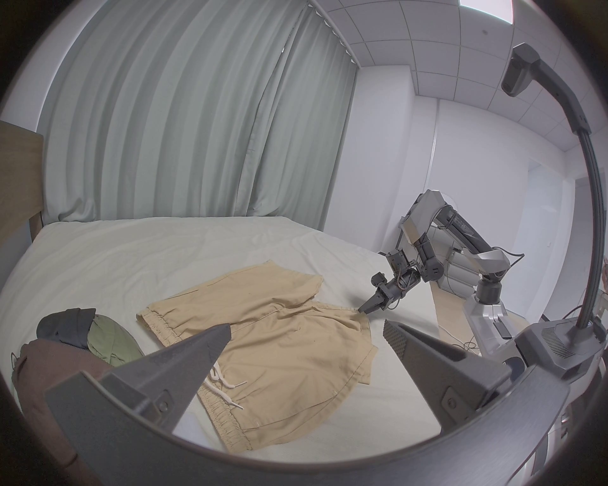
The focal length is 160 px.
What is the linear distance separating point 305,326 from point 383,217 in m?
2.117

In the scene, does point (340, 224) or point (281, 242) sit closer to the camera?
point (281, 242)

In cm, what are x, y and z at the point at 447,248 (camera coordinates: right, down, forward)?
(215.1, 8.2, 196.3)

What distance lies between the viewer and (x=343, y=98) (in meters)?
1.699

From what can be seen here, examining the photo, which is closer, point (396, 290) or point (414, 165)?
point (396, 290)

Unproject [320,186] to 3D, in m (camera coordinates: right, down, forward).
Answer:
(0.213, -0.737, 2.053)

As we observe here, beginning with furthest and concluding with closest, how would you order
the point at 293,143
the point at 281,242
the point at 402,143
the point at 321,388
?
the point at 402,143
the point at 293,143
the point at 281,242
the point at 321,388

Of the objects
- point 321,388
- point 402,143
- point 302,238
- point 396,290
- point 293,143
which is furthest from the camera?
point 402,143

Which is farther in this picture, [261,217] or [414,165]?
[414,165]

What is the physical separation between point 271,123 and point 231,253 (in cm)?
119.3

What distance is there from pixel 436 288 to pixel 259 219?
2.510 metres

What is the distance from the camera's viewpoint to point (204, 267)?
1.574ft

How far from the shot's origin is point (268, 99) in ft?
3.378

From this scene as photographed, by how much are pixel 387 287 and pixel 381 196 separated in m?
1.923

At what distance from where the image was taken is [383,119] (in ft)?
5.698

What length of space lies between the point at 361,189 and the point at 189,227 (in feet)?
6.591

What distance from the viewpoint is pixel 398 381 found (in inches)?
9.40

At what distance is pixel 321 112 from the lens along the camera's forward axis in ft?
5.071

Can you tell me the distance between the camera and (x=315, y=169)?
73.79 inches

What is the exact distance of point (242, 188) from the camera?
126.0 centimetres

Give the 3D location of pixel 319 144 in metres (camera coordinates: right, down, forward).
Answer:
(0.186, -1.167, 1.744)

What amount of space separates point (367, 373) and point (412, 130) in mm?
3092

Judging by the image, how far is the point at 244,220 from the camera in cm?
121.9
